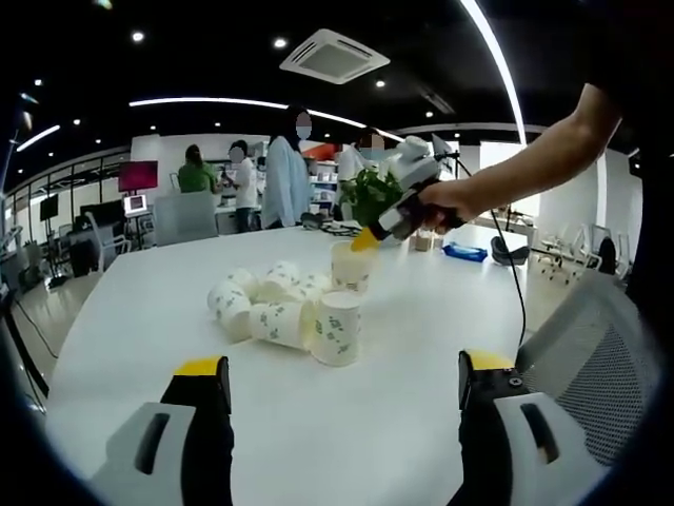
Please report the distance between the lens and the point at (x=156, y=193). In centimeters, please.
339.3 cm
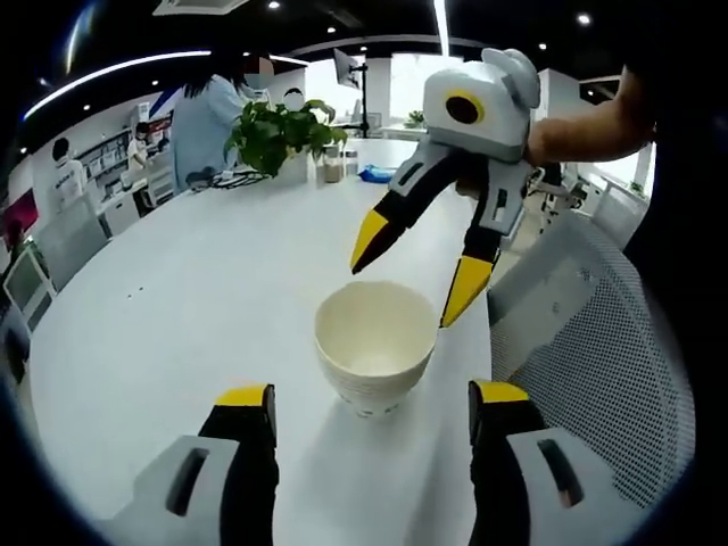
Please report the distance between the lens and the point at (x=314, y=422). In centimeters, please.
18.6 cm
